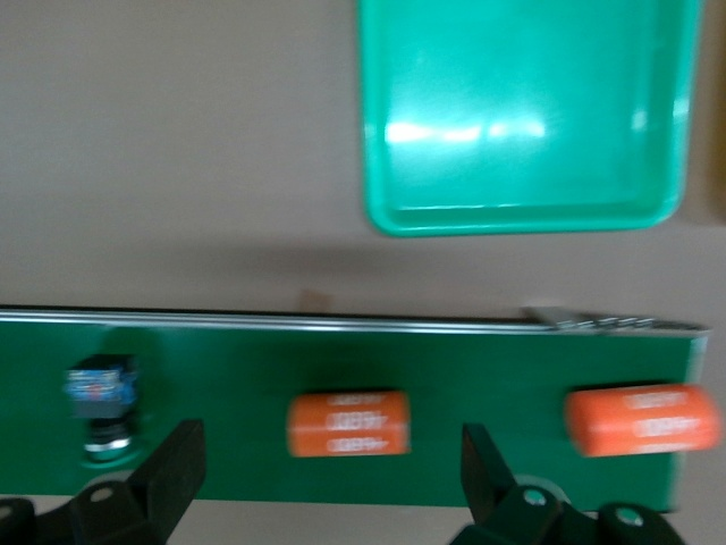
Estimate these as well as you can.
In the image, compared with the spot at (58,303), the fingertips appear lower.
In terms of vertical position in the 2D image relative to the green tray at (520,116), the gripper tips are further down.
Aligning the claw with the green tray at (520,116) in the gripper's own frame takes 141 millimetres right and 167 millimetres up.
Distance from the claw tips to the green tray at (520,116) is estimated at 310 millimetres.
